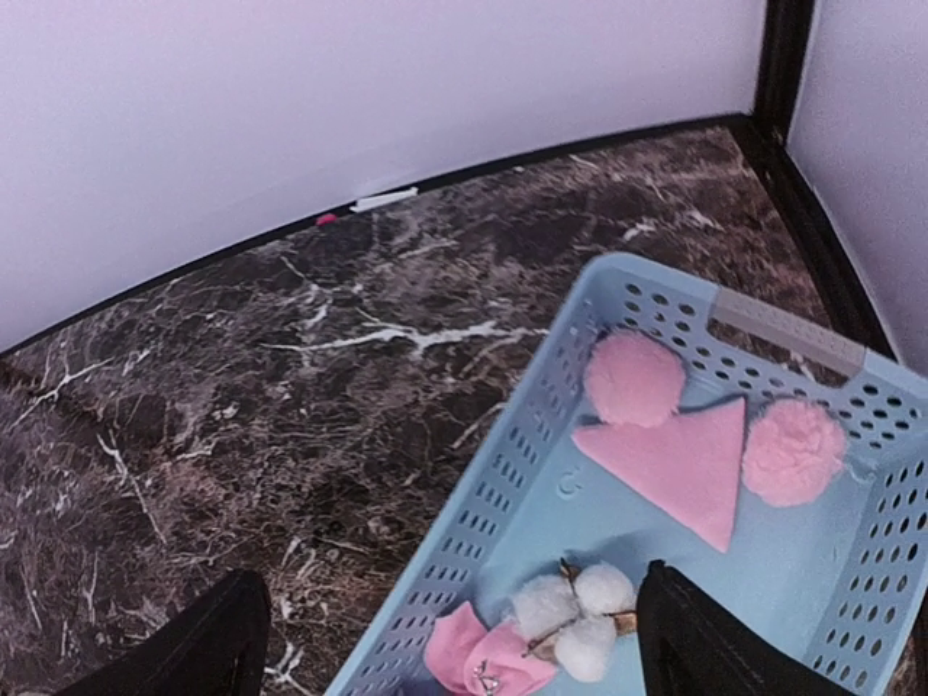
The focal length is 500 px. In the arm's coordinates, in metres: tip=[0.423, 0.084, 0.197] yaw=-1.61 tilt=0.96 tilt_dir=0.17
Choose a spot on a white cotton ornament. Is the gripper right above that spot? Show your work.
White cotton ornament: at (545, 605)
Going straight down, the gripper lands at: (543, 591)
Offset right in the image ≈ 0.001 m
Offset up in the image ≈ -0.008 m
Image right, in the arm's axes = (cos(yaw), sin(yaw)) = (cos(-1.61), sin(-1.61)) = (-0.039, -0.999)
Image up, in the arm's axes = (-sin(yaw), cos(yaw)) = (0.999, -0.039)
Move = offset right × image right + offset up × image up = 0.001 × (-0.039, -0.999) + (-0.008) × (0.999, -0.039) = (-0.008, -0.001) m
Goal = tip + move = (0.423, 0.084) + (-0.008, -0.001) = (0.415, 0.083) m
Length of the move = √((-0.008)² + (-0.001)²) = 0.008 m
Lined up (within 0.02 m)? 0.008 < 0.02, so yes
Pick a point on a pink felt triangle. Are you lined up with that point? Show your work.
Pink felt triangle: at (682, 463)
Going straight down, the gripper lands at: (543, 591)
Offset right in the image ≈ 0.082 m
Offset up in the image ≈ 0.062 m
Image right, in the arm's axes = (cos(yaw), sin(yaw)) = (cos(-1.61), sin(-1.61)) = (-0.039, -0.999)
Image up, in the arm's axes = (-sin(yaw), cos(yaw)) = (0.999, -0.039)
Move = offset right × image right + offset up × image up = 0.082 × (-0.039, -0.999) + 0.062 × (0.999, -0.039) = (0.059, -0.084) m
Goal = tip + move = (0.423, 0.084) + (0.059, -0.084) = (0.482, 0.000) m
Length of the move = √(0.059² + (-0.084)²) = 0.103 m
Lined up (within 0.02 m)? 0.103 ≥ 0.02, so no
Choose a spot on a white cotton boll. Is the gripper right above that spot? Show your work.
White cotton boll: at (585, 644)
Going straight down, the gripper lands at: (543, 591)
Offset right in the image ≈ 0.021 m
Offset up in the image ≈ -0.028 m
Image right, in the arm's axes = (cos(yaw), sin(yaw)) = (cos(-1.61), sin(-1.61)) = (-0.039, -0.999)
Image up, in the arm's axes = (-sin(yaw), cos(yaw)) = (0.999, -0.039)
Move = offset right × image right + offset up × image up = 0.021 × (-0.039, -0.999) + (-0.028) × (0.999, -0.039) = (-0.029, -0.020) m
Goal = tip + move = (0.423, 0.084) + (-0.029, -0.020) = (0.394, 0.064) m
Length of the move = √((-0.029)² + (-0.020)²) = 0.035 m
Lined up (within 0.02 m)? 0.035 ≥ 0.02, so no
